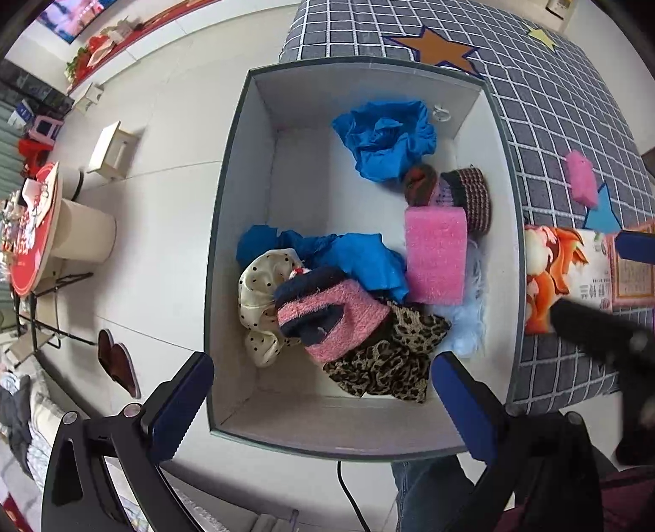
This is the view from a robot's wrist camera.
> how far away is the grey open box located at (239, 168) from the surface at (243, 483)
Straight line: 1.172 meters.
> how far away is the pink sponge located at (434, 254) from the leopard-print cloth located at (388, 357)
Straight line: 0.076 meters.
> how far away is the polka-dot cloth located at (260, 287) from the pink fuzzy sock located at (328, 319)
Straight line: 0.049 meters.
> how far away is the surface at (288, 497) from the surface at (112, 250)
Straight line: 1.387 meters.
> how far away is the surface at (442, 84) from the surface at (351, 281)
Straight line: 0.189 meters.
